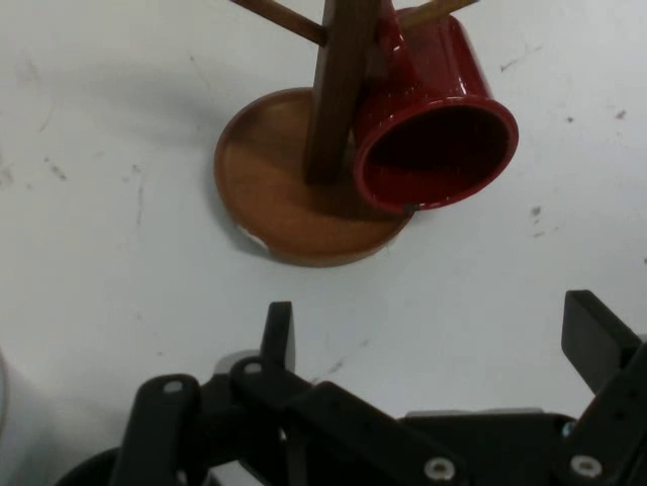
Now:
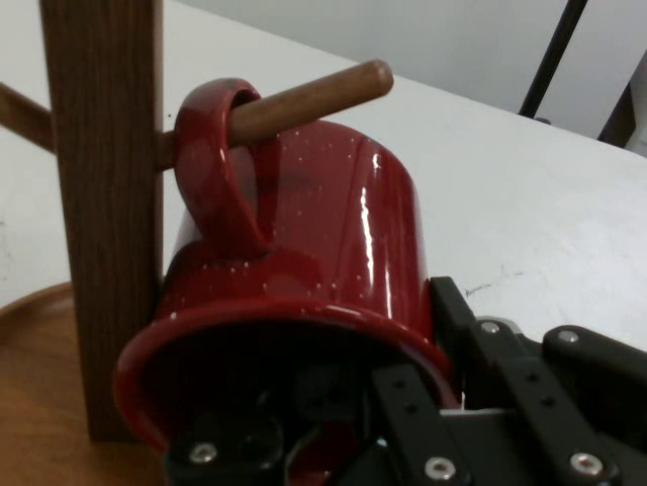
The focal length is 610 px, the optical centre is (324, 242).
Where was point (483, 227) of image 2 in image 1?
[514, 14]
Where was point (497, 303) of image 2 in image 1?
[523, 76]
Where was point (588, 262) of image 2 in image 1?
[591, 35]
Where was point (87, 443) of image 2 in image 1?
[303, 187]
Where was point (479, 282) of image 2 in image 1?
[510, 62]
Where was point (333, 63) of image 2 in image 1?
out of view
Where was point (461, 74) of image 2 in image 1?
out of view
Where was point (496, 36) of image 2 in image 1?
out of view
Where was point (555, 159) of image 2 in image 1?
out of view
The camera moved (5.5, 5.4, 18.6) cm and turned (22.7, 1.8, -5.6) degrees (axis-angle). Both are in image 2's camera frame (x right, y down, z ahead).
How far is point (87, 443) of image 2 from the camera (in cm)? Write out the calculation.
Same point in image 1: (303, 187)
Lens distortion: small
With the camera's turn undone = (303, 187) rotated by (-22.7, -1.8, 5.6) degrees = (276, 432)
Parallax in x = 276 - 87 = 189 px
Pixels from centre = 276 - 324 = -48 px
Depth = (focal length * move right - pixels from centre * move ahead) / parallax = (610 * 5.5 - (-48) * 18.6) / 189 = (3355 - (-892.8)) / 189 = 4247.8 / 189 = 22.5 cm
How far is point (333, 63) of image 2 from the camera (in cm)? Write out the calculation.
Same point in image 1: out of view, so can't triangulate
Estimated depth ≈ 57.5 cm
